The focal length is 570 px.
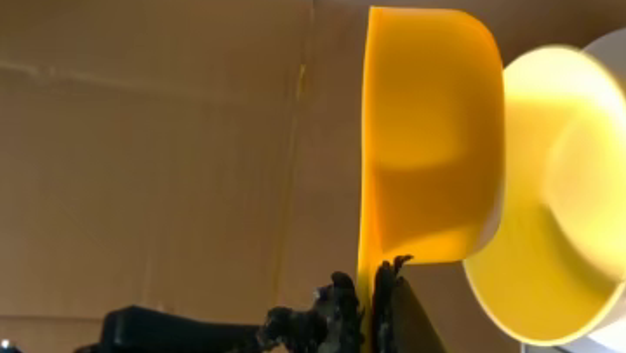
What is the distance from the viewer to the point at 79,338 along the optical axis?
37.38 inches

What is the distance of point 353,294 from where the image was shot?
9.5cm

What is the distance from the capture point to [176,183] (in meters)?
0.975

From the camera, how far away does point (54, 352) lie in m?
0.950

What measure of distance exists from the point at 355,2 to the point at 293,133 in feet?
1.027

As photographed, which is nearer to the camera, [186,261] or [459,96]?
[459,96]

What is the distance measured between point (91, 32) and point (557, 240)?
868 millimetres

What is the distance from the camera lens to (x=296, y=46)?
101.3 cm

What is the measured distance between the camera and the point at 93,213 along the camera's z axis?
94.7cm

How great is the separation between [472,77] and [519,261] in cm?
18.8

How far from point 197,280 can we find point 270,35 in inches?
17.48

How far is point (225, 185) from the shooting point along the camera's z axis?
3.255ft

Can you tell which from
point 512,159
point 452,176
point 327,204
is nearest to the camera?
point 452,176

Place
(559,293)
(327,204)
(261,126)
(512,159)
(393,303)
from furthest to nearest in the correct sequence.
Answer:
(261,126)
(327,204)
(512,159)
(559,293)
(393,303)

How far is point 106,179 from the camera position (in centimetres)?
95.0

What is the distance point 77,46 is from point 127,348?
29.95 inches

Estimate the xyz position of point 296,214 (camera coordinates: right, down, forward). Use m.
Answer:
(-0.025, 0.061, 0.947)

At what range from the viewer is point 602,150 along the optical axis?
24.5 centimetres

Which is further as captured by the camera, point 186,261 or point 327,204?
point 186,261

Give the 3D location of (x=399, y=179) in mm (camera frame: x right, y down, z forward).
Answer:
(16, 1, 103)

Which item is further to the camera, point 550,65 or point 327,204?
point 327,204

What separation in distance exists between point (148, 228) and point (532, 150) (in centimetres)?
79.5

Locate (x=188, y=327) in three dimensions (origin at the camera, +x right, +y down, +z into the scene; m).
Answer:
(-0.063, 0.077, 0.304)
